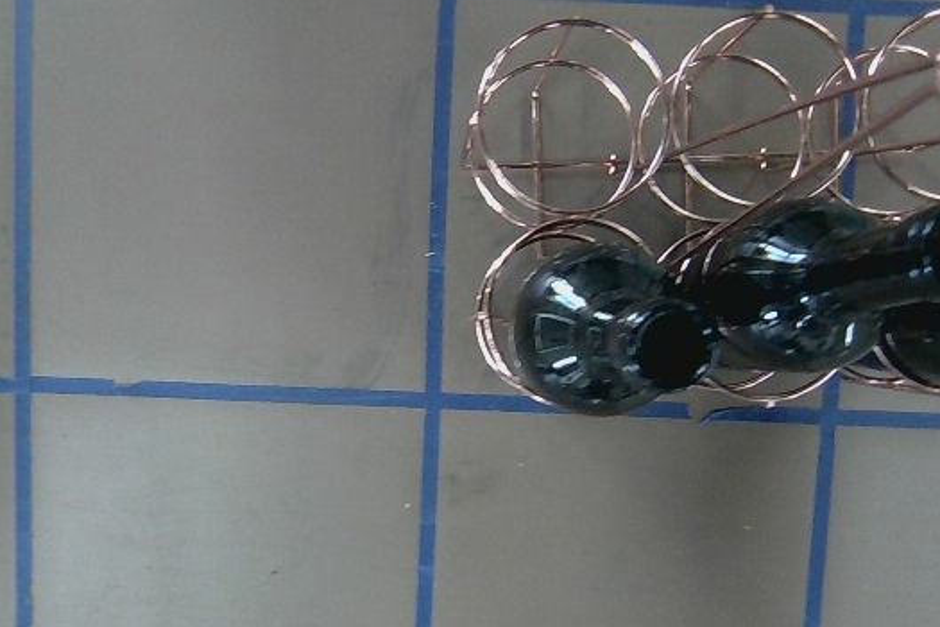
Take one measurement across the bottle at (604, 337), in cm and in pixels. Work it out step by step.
Actual span ≈ 6.7 cm
Edge pixels: (547, 400), (663, 275)
Apparent span = √((663 - 547)² + (400 - 275)²) = 171 px
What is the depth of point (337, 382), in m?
0.493
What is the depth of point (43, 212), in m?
0.484
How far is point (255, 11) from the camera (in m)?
0.472
